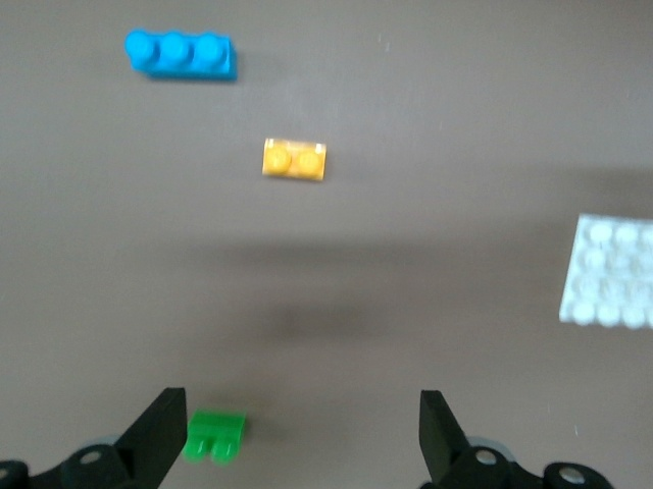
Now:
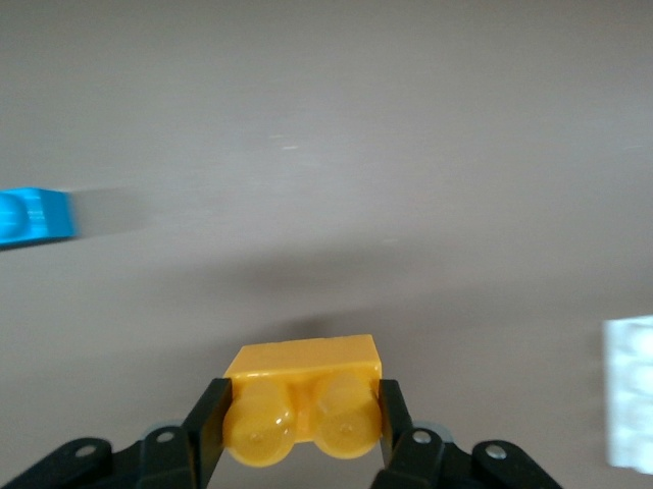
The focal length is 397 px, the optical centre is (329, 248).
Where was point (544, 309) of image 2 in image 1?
[536, 196]
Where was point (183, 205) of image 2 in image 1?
[308, 73]
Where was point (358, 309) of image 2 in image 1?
[409, 168]
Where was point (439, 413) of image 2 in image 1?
[448, 252]
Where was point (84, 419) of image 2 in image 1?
[219, 204]
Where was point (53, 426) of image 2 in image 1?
[200, 205]
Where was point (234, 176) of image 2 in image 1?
[345, 60]
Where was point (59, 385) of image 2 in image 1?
[208, 179]
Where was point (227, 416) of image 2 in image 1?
on the gripper
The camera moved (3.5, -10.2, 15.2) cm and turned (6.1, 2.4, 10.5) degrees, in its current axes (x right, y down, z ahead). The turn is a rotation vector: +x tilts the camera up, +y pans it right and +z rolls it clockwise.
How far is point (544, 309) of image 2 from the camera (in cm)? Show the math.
Match in image 1: (536, 196)
Lens distortion: small
With the camera's turn undone = (536, 196) rotated by (-6.1, -2.4, -10.5) degrees = (504, 205)
Disparity in y = 205 - 309 = -104 px
Pixels from centre = 205 - 248 = -43 px
Depth = (focal length * move down - pixels from centre * move ahead) / disparity = (397 * (-10.2) - (-43) * 15.2) / (-104) = (-4049.4 - (-653.6)) / (-104) = -3395.8 / (-104) = 32.7 cm
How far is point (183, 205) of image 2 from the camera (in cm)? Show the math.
Match in image 1: (308, 73)
Lens distortion: small
With the camera's turn undone = (308, 73) rotated by (-6.1, -2.4, -10.5) degrees = (266, 128)
Disparity in x = 266 - 183 = 83 px
Pixels from centre = 266 - 329 = -63 px
Depth = (focal length * move right - pixels from centre * move ahead) / disparity = (397 * 3.5 - (-63) * 15.2) / 83 = (1389.5 - (-957.6)) / 83 = 2347.1 / 83 = 28.3 cm
